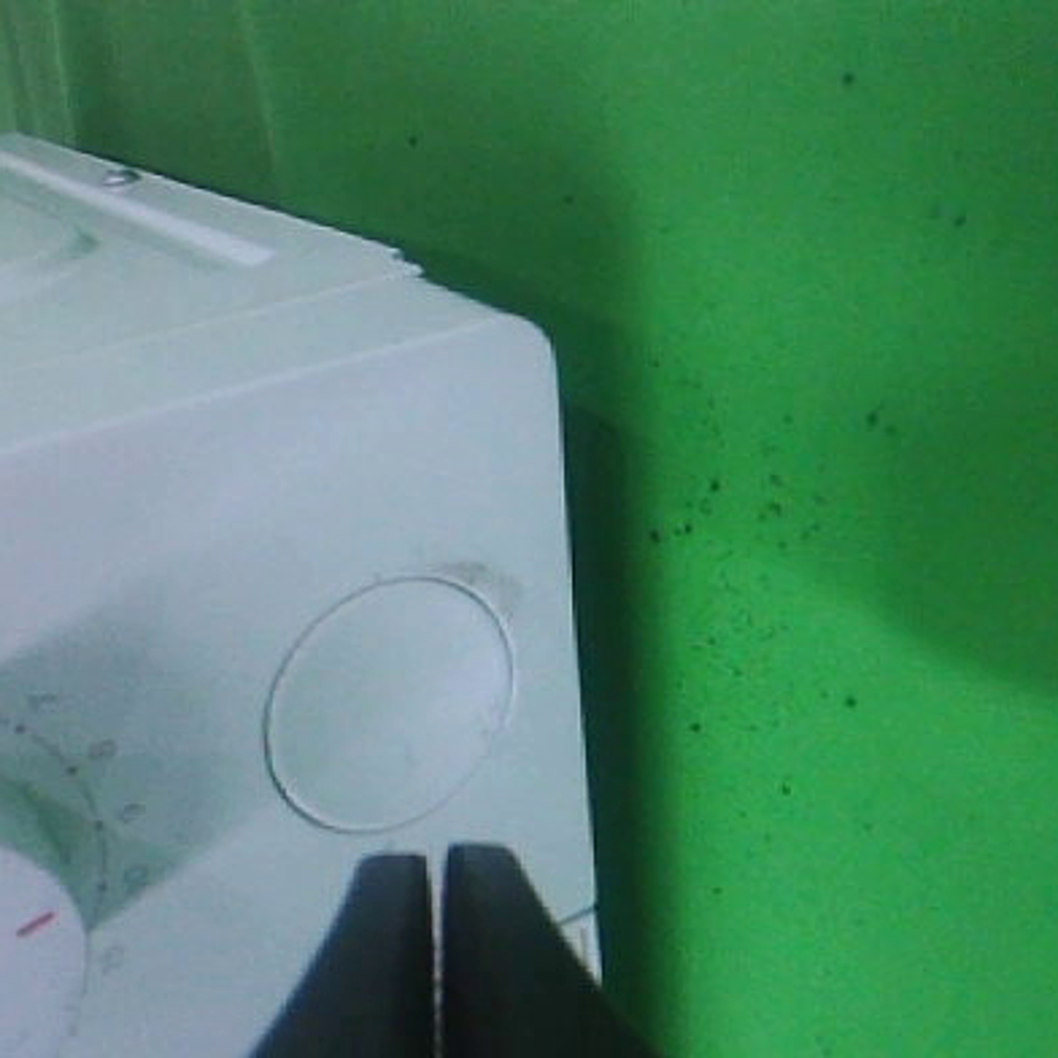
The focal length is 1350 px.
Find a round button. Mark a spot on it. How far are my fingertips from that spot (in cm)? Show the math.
Where the fingertips would meet: at (409, 949), depth ~ 12.0 cm
Round button: at (387, 705), depth ~ 16.6 cm
Ahead = object depth - fingertip depth = 16.6 - 12.0 = 4.6 cm
Right of the fingertips ~ -0.3 cm
Down from the fingertips ~ -1.8 cm
Distance = sqrt(ahead**2 + right**2 + down**2) = sqrt(4.6**2 + (-0.3)**2 + (-1.8)**2) = 4.9 cm
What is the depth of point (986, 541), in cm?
13.1
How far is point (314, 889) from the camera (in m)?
0.17
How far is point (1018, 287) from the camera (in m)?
0.12
